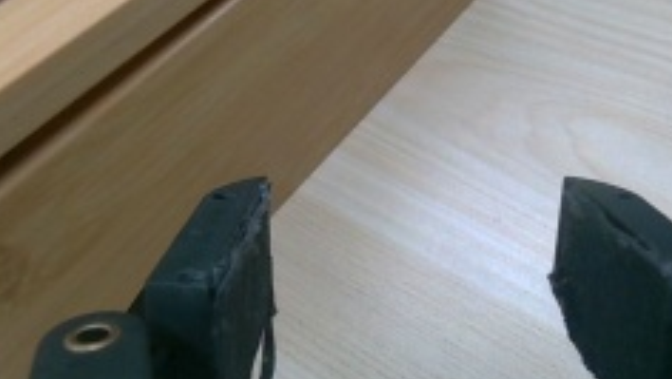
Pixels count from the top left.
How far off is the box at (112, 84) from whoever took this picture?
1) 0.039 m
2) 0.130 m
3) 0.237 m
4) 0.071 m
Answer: 2
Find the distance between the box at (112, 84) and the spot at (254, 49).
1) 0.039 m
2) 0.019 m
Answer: 1
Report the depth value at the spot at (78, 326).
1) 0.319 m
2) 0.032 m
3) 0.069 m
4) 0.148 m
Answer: 3
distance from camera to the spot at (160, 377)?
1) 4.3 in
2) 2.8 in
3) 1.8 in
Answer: 2
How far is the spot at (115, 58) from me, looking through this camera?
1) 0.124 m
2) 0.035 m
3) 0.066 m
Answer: 1
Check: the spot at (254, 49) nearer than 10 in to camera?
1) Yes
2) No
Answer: 1
